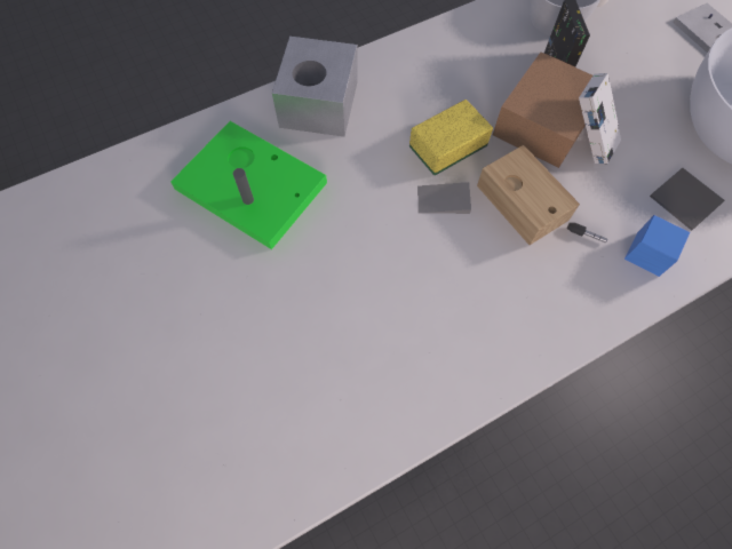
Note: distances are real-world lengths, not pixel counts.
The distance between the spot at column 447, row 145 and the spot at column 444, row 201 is 0.07 m.
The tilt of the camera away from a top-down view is 25 degrees.
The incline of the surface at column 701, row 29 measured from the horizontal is 0 degrees.
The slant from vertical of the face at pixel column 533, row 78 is 90 degrees.
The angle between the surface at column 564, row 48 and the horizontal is 90 degrees.
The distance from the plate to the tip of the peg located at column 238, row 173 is 0.06 m.
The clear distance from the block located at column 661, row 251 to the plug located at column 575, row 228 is 0.03 m.
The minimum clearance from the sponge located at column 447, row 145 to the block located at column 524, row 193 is 0.04 m.
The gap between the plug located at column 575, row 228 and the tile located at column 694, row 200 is 0.10 m.
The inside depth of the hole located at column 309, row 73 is 0.04 m.
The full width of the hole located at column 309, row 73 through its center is 0.05 m.
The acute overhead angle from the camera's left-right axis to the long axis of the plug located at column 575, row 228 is 26 degrees.
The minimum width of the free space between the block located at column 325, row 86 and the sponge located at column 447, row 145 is 0.09 m.
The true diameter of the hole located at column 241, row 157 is 0.04 m.
